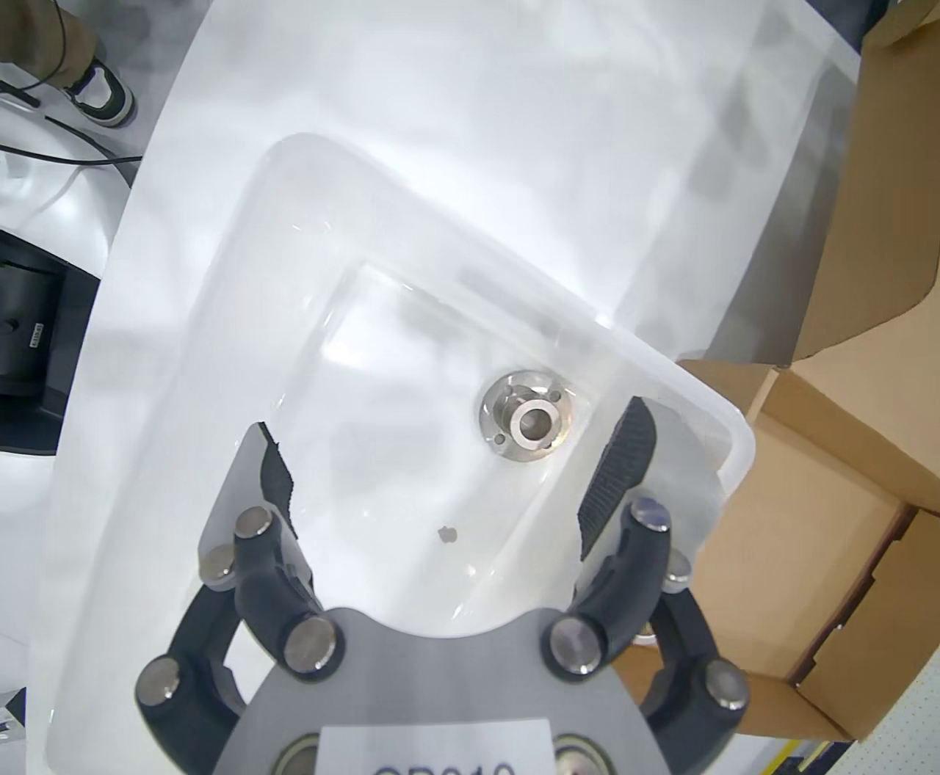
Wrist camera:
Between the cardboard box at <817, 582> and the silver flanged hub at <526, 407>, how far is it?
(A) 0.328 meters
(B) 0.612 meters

(A)

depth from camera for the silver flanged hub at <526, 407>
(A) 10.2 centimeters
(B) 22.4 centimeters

(B)

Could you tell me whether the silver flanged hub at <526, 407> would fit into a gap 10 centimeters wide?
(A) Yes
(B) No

(A)

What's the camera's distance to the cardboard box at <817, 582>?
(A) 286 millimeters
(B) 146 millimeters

(A)

